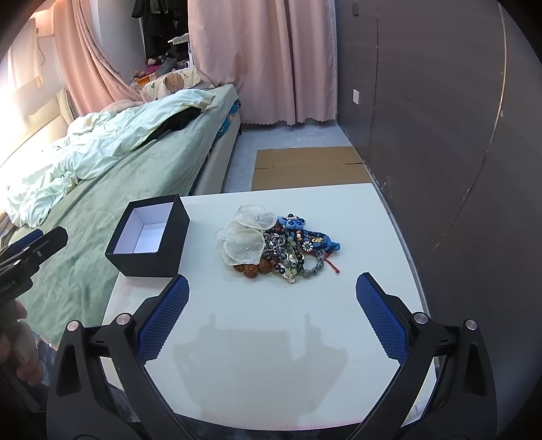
[request] Which has more distance from the camera: the surface at [163, 126] or the surface at [331, 265]?
[reply] the surface at [163, 126]
[request] Which has more distance from the camera: the surface at [417, 197] or the surface at [270, 298]?
[reply] the surface at [417, 197]
[request] Which has more distance from the camera: the surface at [324, 50] or the surface at [188, 257]?
[reply] the surface at [324, 50]
[request] Please tell me the depth of the surface at [151, 367] as seen from the camera.
[reply] ~0.175 m
[request] The surface at [270, 298] to the surface at [188, 257], how far?
[reply] ~0.140 m
